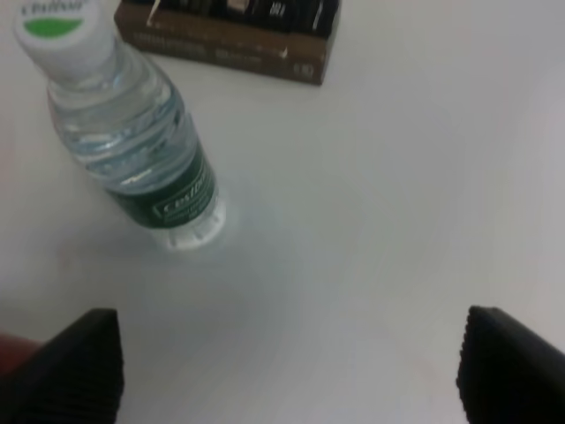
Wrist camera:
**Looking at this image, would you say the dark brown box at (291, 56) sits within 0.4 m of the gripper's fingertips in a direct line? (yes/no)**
yes

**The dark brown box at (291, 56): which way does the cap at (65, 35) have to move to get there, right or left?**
right

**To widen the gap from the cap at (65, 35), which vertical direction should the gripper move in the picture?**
down

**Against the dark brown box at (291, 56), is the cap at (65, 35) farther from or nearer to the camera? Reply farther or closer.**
closer

